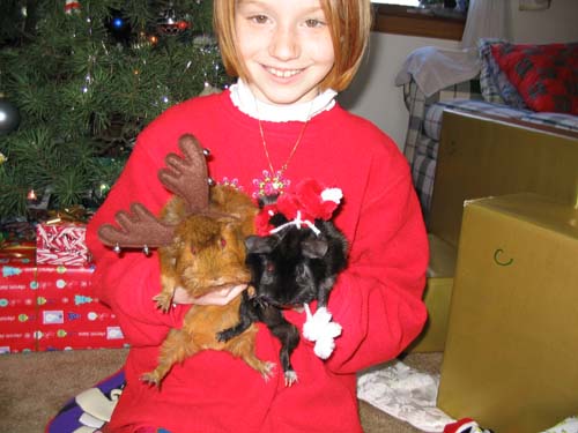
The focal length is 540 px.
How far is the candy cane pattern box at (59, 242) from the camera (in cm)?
158.9
